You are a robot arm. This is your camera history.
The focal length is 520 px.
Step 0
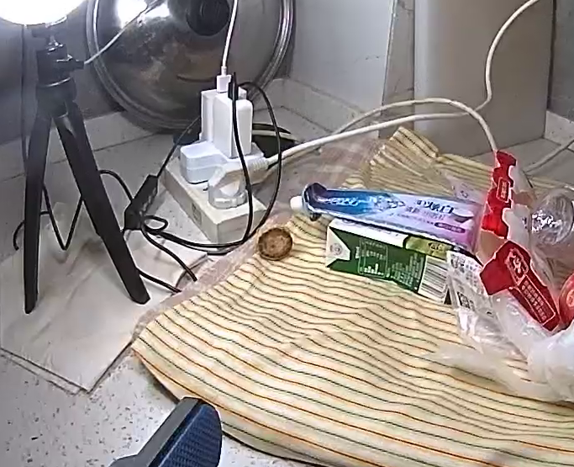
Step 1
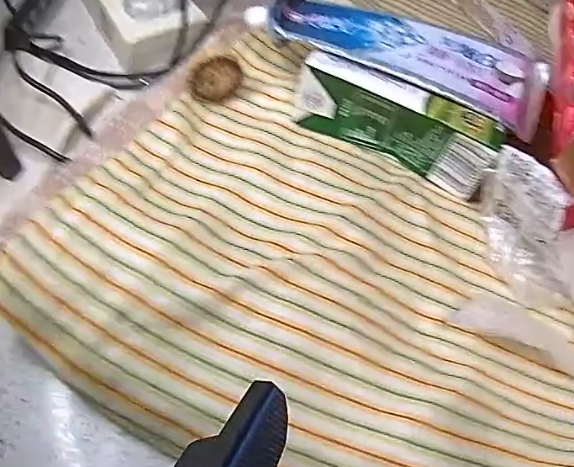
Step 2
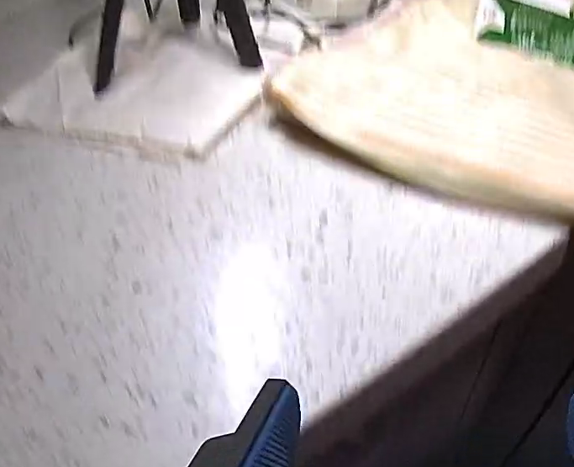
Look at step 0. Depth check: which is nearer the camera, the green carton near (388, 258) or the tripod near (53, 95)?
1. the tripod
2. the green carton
1
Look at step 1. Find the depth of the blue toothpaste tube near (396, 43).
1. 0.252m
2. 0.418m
1
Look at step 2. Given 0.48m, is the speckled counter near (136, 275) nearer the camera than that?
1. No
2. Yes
2
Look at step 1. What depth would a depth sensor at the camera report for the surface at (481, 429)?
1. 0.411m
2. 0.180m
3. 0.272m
2
